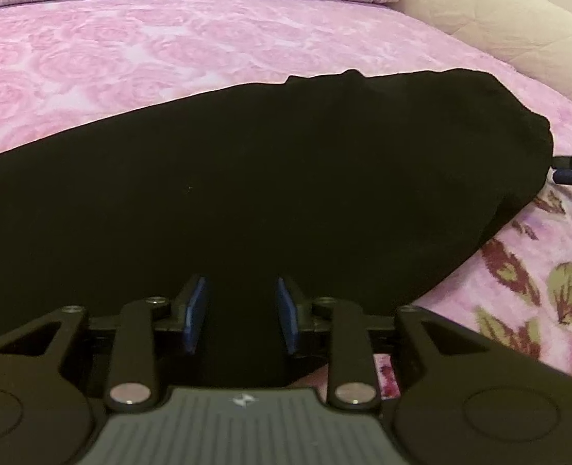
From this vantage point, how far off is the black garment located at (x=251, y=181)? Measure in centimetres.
21.6
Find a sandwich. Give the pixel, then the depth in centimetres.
no sandwich in this image
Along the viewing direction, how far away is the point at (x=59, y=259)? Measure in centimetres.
15.3
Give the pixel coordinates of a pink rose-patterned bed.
(x=44, y=67)
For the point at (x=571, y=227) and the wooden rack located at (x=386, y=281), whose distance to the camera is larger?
no wooden rack visible
